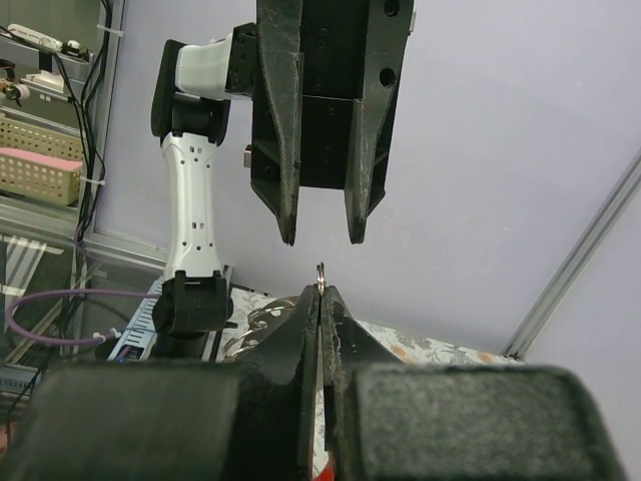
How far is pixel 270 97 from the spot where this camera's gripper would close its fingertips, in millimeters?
90

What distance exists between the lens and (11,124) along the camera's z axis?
96.1 cm

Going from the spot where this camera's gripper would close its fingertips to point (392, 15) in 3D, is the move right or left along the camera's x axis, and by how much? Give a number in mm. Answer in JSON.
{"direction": "right", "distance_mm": 33}

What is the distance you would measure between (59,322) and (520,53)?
2.879ft

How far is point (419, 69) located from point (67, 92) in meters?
0.617

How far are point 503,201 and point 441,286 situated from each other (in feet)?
0.748

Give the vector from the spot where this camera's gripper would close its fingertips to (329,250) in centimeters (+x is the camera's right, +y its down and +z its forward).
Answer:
(1.1, -0.8, 69.1)

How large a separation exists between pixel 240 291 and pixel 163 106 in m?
0.391

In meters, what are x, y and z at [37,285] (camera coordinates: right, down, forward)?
(-0.452, 0.063, 0.612)

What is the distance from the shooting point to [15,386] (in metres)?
0.454

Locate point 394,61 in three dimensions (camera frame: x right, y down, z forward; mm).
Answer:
(33, -85, 182)

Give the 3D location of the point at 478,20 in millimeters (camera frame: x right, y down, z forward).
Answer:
(268, -391, 675)

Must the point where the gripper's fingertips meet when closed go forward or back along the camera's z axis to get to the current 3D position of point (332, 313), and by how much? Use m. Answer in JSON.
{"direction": "back", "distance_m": 0.038}

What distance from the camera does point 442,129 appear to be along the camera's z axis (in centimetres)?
75.0

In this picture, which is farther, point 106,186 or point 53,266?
point 106,186

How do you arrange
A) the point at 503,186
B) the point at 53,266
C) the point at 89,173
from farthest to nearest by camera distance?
1. the point at 503,186
2. the point at 89,173
3. the point at 53,266

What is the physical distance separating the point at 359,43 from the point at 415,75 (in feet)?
1.884

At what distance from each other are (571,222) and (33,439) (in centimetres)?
100.0

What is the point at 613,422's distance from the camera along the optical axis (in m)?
0.717

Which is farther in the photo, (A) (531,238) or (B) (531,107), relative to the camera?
(A) (531,238)

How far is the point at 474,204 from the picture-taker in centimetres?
81.9

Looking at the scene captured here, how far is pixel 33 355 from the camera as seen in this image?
1.622 feet

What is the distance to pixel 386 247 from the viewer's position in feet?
2.776

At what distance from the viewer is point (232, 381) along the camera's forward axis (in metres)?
0.033

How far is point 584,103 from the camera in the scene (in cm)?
74.6

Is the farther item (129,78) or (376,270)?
(376,270)

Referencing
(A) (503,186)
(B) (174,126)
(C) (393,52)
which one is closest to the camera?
(C) (393,52)
